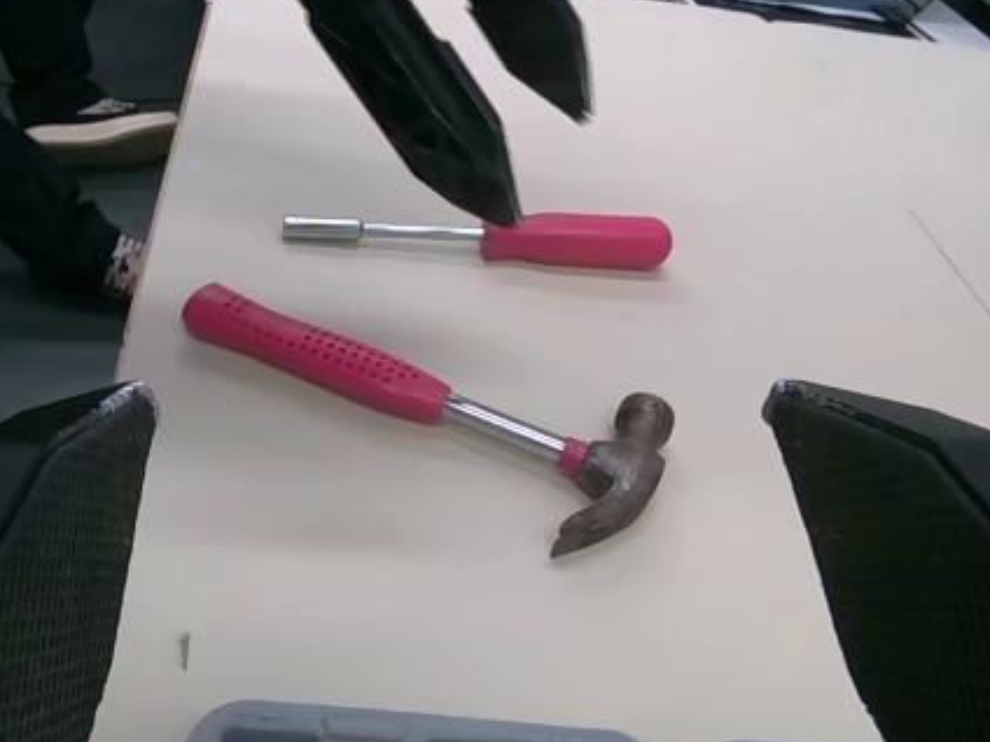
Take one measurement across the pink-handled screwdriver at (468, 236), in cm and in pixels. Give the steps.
Physical span: about 17.0 cm
Edges: (283, 229), (670, 244)
Span in pixels = sqrt((670 - 283)^2 + (244 - 229)^2) = 387 px
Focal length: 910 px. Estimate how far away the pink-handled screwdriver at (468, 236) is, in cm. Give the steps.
Depth = focal length * physical span / span in pixels = 910 * 17.0 / 387 = 40.0 cm
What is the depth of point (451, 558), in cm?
28.7
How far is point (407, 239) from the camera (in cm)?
40.7
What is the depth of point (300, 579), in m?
0.28
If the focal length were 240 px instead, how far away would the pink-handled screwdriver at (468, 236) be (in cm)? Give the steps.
Depth = focal length * physical span / span in pixels = 240 * 17.0 / 387 = 10.5 cm
